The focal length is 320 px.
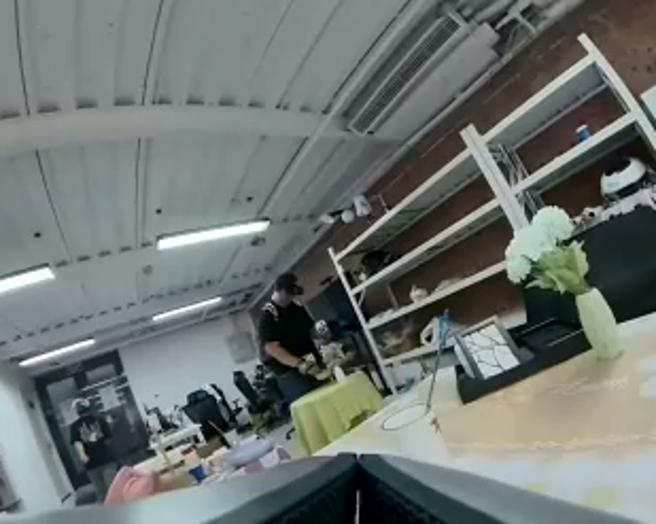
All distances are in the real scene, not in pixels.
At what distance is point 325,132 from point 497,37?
5.241 feet

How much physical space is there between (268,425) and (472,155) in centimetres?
453.1

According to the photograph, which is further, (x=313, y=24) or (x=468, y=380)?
(x=313, y=24)

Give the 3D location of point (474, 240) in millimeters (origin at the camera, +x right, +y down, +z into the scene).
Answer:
(1331, -215, 2757)

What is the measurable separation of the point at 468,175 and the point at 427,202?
446 mm

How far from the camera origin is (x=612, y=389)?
0.320 metres

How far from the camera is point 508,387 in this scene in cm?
53.6

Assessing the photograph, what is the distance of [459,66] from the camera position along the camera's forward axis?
89.24 inches

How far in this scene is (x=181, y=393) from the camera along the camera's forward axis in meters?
4.731

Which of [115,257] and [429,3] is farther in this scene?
[115,257]

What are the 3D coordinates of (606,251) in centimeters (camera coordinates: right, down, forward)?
(140.7, -9.0, 129.8)

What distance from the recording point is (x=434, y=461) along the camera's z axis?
0.358 m

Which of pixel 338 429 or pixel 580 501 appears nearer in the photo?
pixel 580 501

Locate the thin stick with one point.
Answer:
(436, 359)

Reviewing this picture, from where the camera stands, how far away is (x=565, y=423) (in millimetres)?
318

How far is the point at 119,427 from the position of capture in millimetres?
4342

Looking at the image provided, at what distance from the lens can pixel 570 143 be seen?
201.2 centimetres

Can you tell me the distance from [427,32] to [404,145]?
1.277 metres
